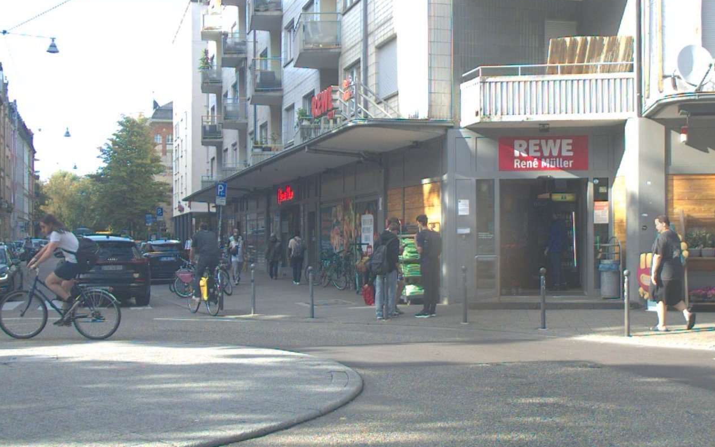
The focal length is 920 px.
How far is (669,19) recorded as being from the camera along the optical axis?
17518 millimetres

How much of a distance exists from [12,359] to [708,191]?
1272 centimetres

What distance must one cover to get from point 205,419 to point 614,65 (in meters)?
13.2

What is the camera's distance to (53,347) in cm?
1208

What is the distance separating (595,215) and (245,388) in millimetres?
11903

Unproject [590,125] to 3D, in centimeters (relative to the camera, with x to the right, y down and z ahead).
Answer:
(470, -189, 1858)

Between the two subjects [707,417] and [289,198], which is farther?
[289,198]

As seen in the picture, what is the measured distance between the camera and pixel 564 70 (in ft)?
59.3

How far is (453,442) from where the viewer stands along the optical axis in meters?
6.50

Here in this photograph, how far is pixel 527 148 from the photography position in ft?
61.9

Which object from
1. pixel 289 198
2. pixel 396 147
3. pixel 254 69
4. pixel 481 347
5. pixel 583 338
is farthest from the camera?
pixel 254 69

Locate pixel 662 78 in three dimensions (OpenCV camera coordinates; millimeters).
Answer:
(5826, -2641, 17502)

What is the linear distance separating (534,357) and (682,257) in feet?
13.4

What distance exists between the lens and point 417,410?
7.71 m

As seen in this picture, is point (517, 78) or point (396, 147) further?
point (396, 147)

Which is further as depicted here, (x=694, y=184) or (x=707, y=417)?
(x=694, y=184)

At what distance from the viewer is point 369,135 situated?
19.9 metres

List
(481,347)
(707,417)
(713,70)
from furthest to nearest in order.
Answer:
(713,70) > (481,347) > (707,417)

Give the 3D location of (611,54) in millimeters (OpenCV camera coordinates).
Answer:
(4922, -3124, 17819)

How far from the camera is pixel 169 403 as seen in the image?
770 cm

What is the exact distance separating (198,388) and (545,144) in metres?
12.1

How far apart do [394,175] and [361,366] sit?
12.4 m

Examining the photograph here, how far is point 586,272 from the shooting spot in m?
20.0
